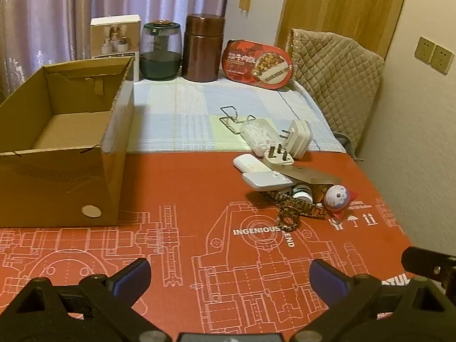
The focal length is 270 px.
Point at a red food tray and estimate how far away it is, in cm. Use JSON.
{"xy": [257, 65], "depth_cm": 71.0}
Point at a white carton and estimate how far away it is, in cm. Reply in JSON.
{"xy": [117, 38], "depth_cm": 55.3}
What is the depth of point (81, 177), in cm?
26.7
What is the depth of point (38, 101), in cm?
42.4
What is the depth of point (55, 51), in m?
1.208
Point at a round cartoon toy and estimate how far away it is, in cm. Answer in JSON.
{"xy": [338, 197], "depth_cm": 38.4}
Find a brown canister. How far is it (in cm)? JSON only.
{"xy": [204, 47], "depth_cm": 65.1}
